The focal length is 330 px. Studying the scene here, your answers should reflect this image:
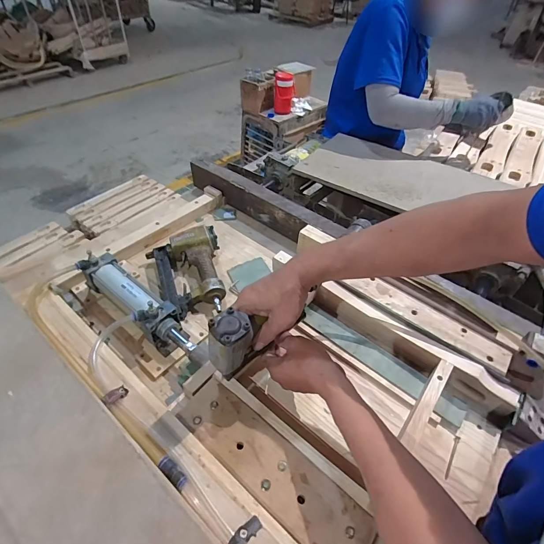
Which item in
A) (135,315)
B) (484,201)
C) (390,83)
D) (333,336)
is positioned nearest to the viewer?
(484,201)

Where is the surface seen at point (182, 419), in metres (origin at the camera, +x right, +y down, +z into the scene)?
(-0.125, 0.207, 0.465)

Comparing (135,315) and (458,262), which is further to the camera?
(135,315)

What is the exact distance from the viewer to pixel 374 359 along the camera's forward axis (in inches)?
23.45

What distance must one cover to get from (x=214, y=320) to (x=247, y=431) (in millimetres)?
171

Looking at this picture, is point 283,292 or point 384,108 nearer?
point 283,292

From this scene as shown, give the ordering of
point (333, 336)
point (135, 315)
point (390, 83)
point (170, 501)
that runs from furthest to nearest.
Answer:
point (390, 83) → point (333, 336) → point (135, 315) → point (170, 501)

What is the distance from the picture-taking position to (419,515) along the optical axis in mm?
301

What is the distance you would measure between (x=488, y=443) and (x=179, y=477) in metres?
0.470

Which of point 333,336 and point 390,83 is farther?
point 390,83

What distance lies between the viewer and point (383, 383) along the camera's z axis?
573mm

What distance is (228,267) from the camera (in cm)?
78.0

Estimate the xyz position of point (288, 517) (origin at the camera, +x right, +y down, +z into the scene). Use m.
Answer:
(0.020, 0.293, 0.397)

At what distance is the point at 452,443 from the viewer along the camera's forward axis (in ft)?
1.715

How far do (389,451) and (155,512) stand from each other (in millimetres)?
243

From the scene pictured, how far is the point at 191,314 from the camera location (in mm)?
678

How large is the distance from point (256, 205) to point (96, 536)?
0.705m

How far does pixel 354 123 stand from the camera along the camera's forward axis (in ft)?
3.554

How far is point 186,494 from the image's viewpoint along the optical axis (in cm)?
38.7

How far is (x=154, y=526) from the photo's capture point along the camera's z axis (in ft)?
1.036

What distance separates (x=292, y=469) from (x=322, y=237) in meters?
0.463

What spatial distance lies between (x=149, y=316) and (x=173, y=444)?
0.216 meters

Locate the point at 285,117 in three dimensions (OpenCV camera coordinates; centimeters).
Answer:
(8.2, -94.6, 203.8)
